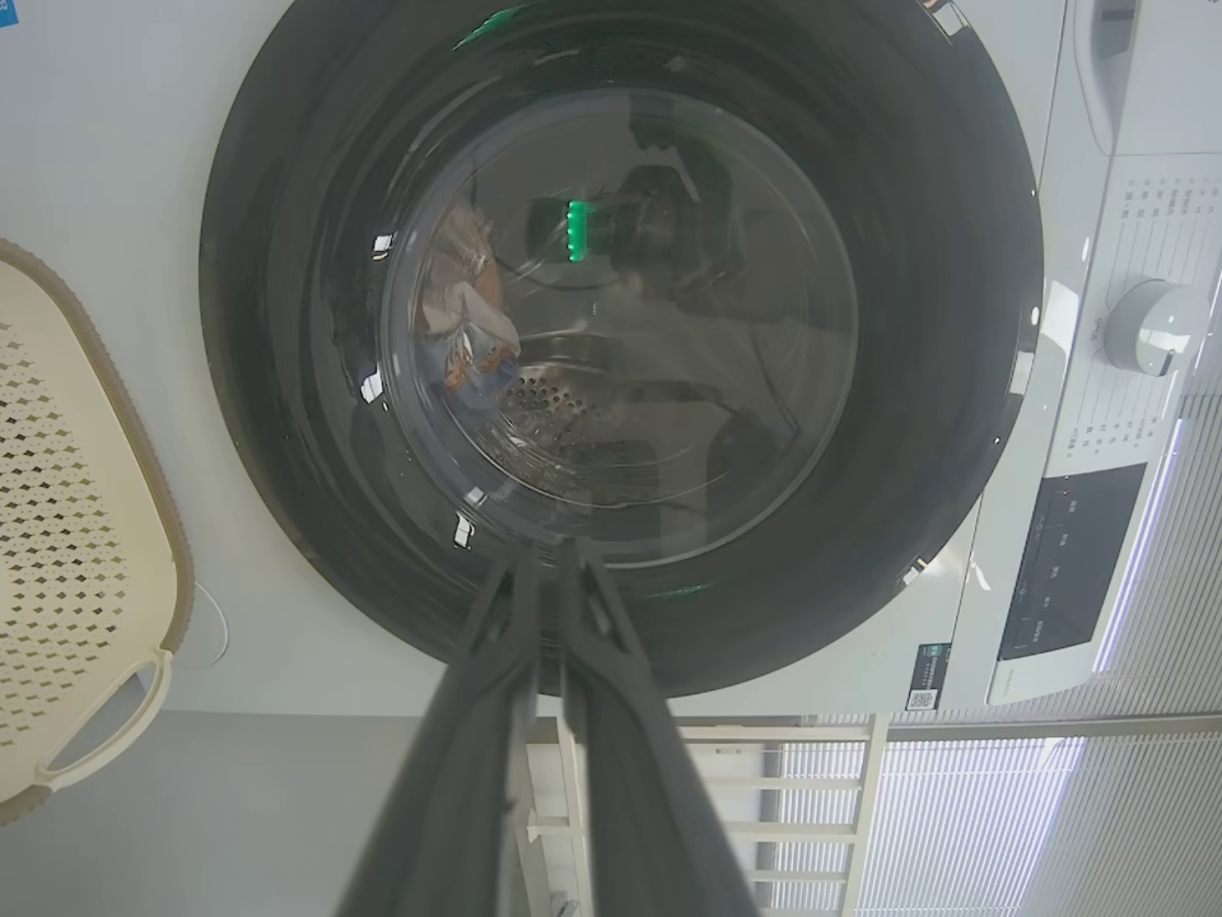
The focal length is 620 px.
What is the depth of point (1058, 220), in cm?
38.8
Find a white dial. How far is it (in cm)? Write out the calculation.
Pixel: (1152, 329)
Edge pixels: (1137, 371), (1168, 281)
Size in the image = √((1168 − 1137)² + (371 − 281)²) = 95 px
Actual size ≈ 6.4 cm
Distance from the camera = focal length × actual size ÷ size in the image = 620 × 6.4 ÷ 95 = 41.8 cm
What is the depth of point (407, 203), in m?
0.40
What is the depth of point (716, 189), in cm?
39.8
